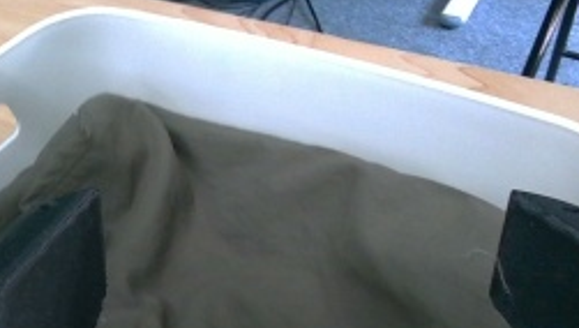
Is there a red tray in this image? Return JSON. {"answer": false}
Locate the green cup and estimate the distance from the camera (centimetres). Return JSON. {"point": null, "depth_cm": null}
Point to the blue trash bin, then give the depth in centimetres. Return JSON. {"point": null, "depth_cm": null}
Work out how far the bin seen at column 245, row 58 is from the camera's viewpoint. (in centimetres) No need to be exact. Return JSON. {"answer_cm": 24}
